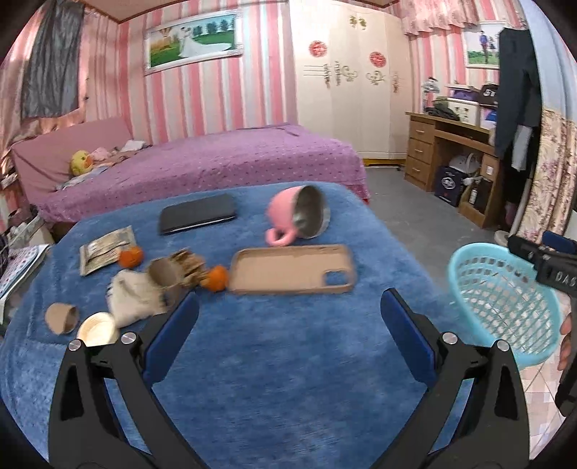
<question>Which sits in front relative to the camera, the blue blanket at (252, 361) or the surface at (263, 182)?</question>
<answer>blue blanket at (252, 361)</answer>
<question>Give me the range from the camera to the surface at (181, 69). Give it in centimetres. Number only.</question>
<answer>207</answer>
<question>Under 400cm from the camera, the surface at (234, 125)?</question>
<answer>Yep</answer>
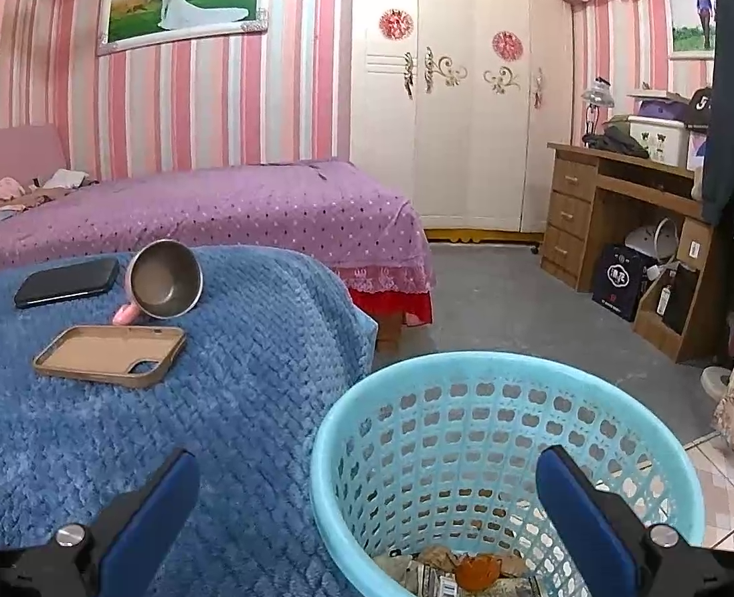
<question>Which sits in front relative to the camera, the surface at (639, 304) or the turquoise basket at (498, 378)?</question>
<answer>turquoise basket at (498, 378)</answer>
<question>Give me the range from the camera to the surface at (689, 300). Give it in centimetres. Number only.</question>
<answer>122</answer>
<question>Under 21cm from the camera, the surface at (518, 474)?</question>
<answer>Nope</answer>
